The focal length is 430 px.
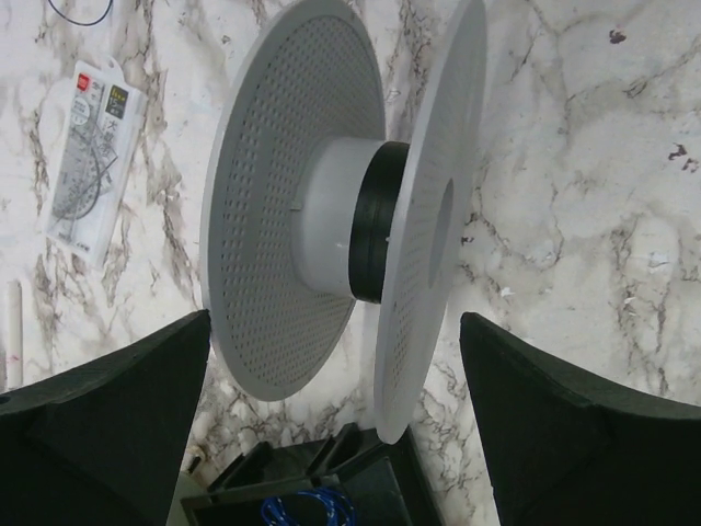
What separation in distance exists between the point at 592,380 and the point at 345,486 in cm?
33.1

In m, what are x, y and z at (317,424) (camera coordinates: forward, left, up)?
(0.372, 0.032, -0.136)

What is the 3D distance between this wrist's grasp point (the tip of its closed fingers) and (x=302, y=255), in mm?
51

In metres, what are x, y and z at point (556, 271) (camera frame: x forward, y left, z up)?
(0.292, -0.139, -0.002)

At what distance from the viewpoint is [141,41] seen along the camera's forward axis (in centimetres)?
36.3

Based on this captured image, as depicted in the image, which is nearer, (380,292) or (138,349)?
(138,349)

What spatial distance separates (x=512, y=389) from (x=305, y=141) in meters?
0.130

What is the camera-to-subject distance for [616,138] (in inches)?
10.56

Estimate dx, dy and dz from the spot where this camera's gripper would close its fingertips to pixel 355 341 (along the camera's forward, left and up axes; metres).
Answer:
(0.198, -0.008, -0.040)

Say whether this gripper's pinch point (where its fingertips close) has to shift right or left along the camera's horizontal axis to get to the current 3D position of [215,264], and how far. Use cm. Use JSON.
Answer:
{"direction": "left", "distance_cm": 4.0}

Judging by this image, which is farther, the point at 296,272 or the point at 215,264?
the point at 296,272

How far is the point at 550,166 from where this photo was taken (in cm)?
28.3

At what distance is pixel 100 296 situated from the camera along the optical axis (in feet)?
1.400

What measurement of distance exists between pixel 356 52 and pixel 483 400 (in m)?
0.168

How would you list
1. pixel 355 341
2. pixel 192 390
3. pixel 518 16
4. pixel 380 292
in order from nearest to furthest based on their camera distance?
pixel 192 390, pixel 380 292, pixel 518 16, pixel 355 341

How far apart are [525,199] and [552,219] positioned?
22 millimetres

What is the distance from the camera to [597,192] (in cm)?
27.7

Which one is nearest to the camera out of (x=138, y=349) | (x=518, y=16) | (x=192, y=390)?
(x=138, y=349)

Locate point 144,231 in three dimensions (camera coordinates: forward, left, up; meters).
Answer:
(0.396, 0.195, 0.034)

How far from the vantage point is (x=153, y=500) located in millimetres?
106

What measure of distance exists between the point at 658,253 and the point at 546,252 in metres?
0.067

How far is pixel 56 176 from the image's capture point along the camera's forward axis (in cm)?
41.5

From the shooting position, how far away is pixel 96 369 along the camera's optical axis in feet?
0.305

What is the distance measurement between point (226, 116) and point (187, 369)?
0.264 ft

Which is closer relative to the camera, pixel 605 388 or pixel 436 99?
pixel 605 388

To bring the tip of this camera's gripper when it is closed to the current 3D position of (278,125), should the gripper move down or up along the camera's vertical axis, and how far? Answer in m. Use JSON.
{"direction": "up", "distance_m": 0.073}

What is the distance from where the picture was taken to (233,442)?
404 mm
